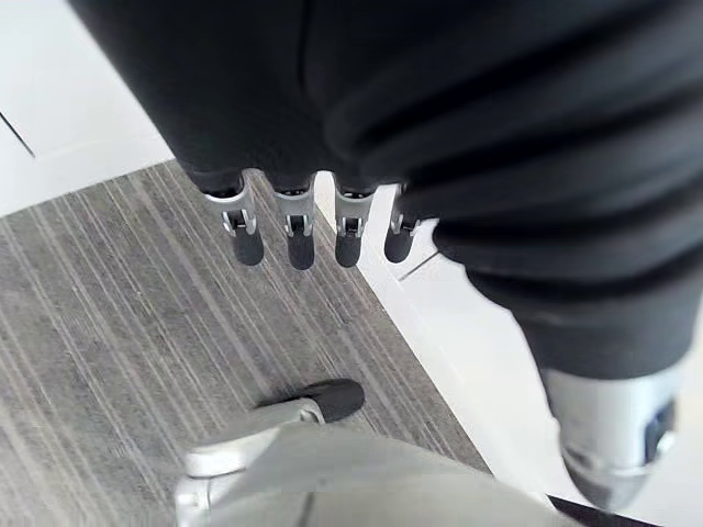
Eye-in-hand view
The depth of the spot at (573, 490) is 45 cm.
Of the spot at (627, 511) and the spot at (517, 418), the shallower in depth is the spot at (627, 511).
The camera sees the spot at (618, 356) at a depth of 7 cm.
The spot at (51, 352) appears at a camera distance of 50 cm.
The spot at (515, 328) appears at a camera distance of 39 cm.
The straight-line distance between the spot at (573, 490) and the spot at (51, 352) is 77 cm.
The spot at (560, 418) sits 10 cm from the camera.
